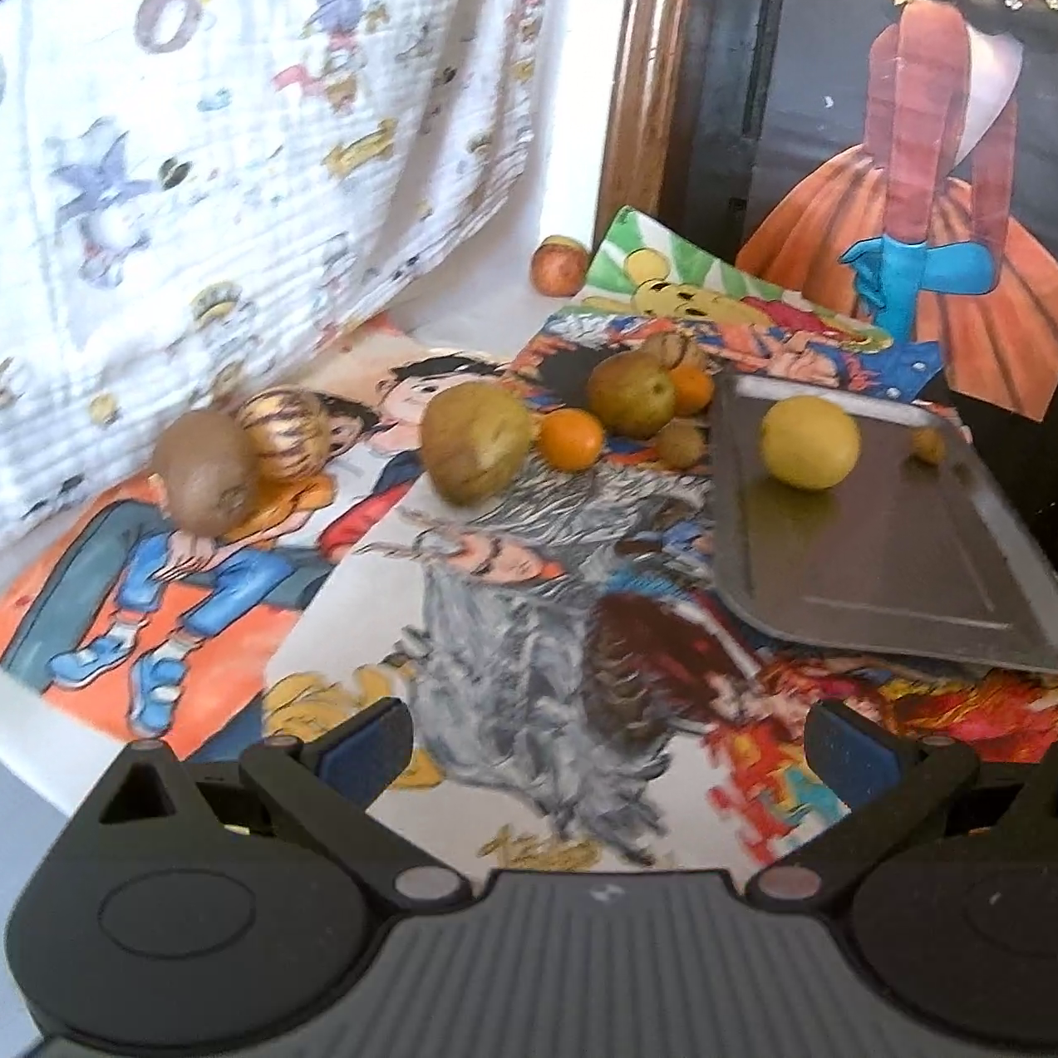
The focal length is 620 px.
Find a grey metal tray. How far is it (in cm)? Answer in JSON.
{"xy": [905, 560], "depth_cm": 30.6}
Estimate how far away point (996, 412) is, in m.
0.89
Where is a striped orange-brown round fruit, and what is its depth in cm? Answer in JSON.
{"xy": [568, 433], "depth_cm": 31.8}
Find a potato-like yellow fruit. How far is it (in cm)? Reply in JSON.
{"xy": [476, 433], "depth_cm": 26.6}
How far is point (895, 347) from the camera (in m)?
0.51
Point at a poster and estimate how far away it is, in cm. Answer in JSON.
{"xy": [937, 174], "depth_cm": 70.0}
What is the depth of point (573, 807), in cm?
16.1
